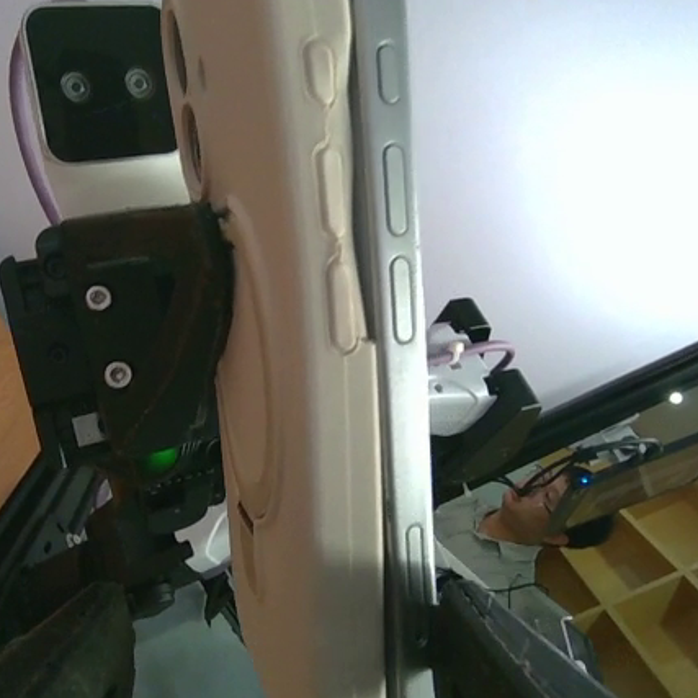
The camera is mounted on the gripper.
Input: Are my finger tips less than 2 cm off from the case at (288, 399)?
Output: no
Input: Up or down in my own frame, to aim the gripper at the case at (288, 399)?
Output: up
